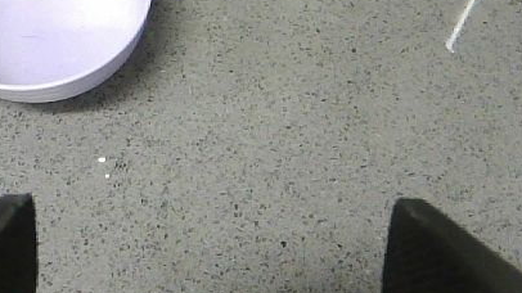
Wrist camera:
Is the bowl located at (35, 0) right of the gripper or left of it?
left
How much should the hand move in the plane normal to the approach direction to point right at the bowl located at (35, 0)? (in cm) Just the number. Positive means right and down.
(-11.5, 2.8)
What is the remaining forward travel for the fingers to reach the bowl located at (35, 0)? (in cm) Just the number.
30.8
